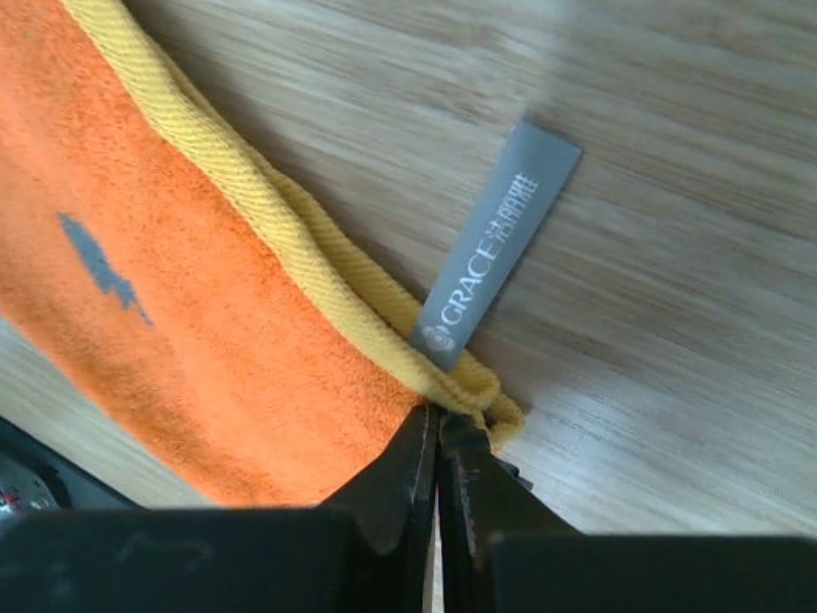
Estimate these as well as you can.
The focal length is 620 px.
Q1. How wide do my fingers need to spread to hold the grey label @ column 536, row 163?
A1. ~12mm

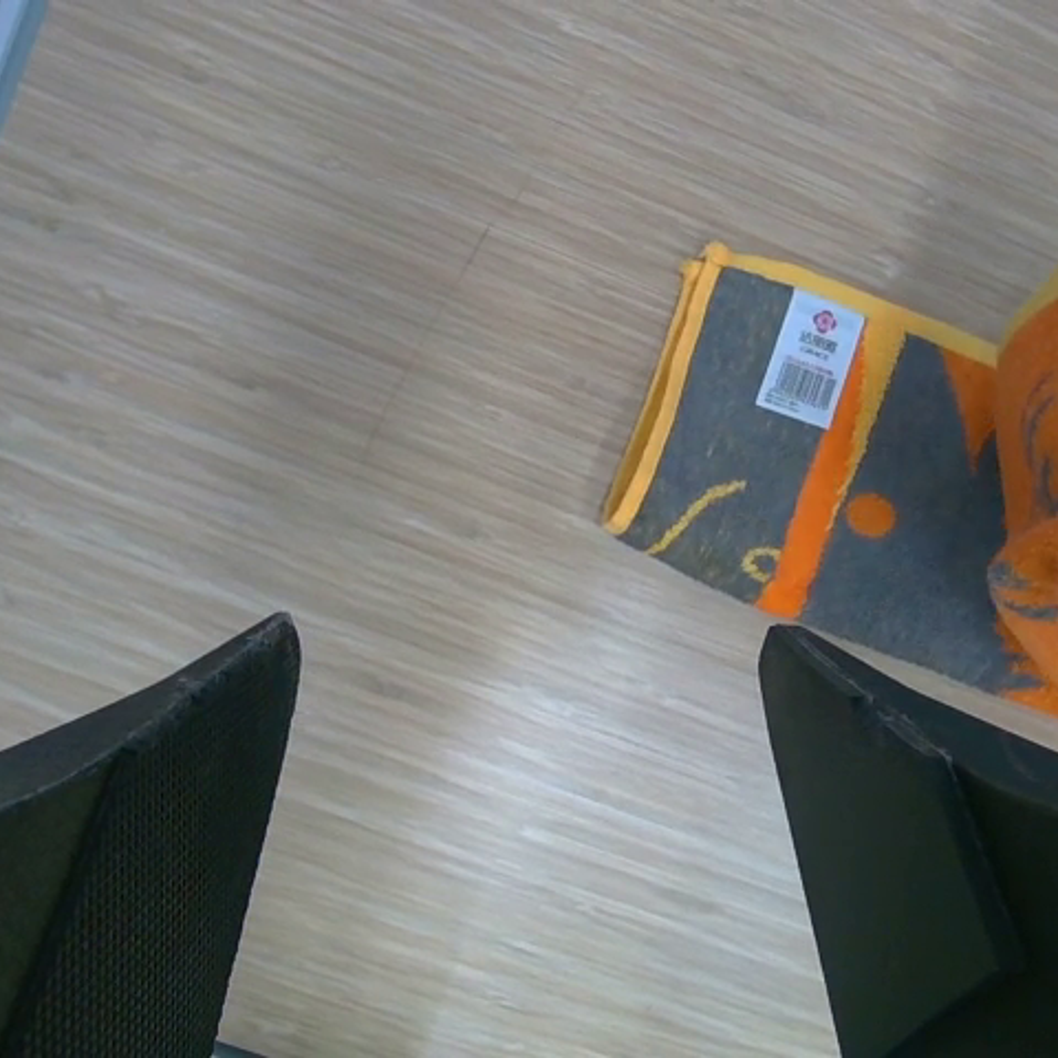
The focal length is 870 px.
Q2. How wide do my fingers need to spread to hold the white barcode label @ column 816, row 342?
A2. ~29mm

